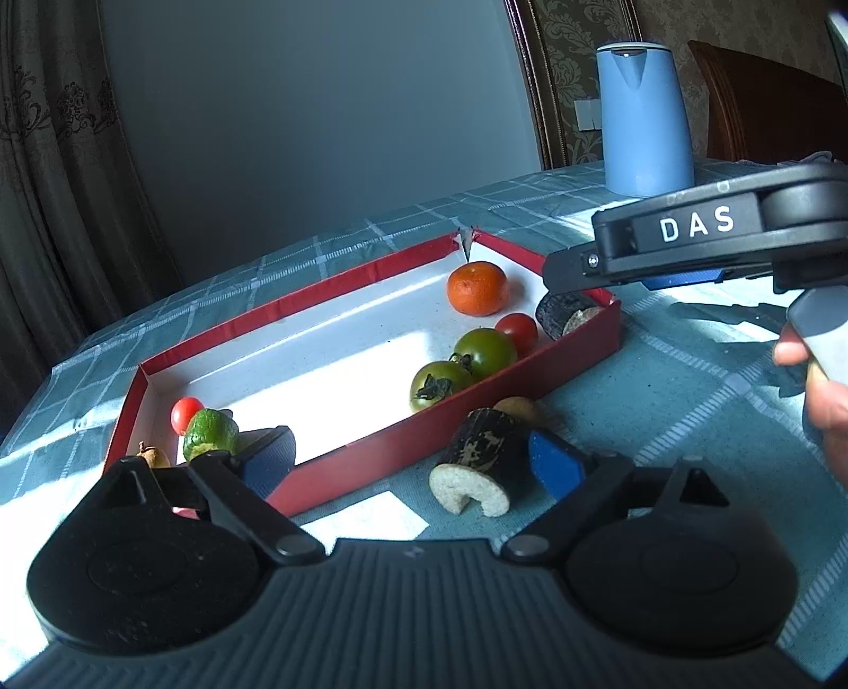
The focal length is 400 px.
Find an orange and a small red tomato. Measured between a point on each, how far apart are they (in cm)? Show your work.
Orange: pixel (478, 290), depth: about 26.8 cm
Small red tomato: pixel (186, 403), depth: about 22.8 cm
Offset across the image: about 20.9 cm
Depth offset = 26.8 - 22.8 = 4.0 cm
Straight-line distance = sqrt(offset across the image^2 + depth offset^2) = sqrt(20.9^2 + 4.0^2) = 21.3 cm
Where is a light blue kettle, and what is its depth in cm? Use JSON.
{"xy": [646, 135], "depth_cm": 42.1}
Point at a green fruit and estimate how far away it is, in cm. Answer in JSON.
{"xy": [210, 429], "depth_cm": 19.4}
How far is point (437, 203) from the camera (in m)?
0.624
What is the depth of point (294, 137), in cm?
101.6
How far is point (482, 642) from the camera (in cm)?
4.0
